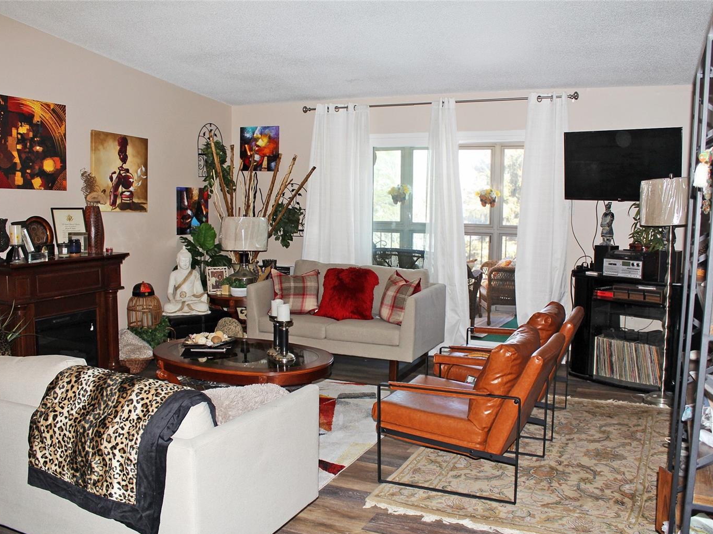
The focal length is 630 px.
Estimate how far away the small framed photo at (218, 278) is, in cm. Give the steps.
Edge pixels: (217, 266), (217, 294)
Physical span: about 29.6 cm
Span in pixels = 294 - 266 = 28 px
Depth = focal length * physical span / span in pixels = 630 * 29.6 / 28 = 666.0 cm
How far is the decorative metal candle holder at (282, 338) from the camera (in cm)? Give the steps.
Edge pixels: (280, 320), (280, 363)
Physical span: about 30.4 cm
Span in pixels = 363 - 320 = 43 px
Depth = focal length * physical span / span in pixels = 630 * 30.4 / 43 = 445.4 cm
